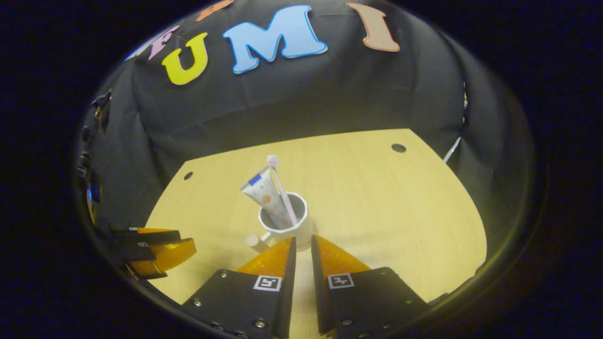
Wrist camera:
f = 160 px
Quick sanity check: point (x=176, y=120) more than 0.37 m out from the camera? Yes
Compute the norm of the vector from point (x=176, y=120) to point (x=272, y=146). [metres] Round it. 0.55 m
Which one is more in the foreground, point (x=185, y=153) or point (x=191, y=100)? Point (x=191, y=100)
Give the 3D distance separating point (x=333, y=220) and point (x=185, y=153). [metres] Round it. 0.85 m
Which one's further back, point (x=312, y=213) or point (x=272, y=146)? Point (x=272, y=146)
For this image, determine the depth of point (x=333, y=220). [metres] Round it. 0.31 m
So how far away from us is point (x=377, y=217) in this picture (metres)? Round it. 0.29 m
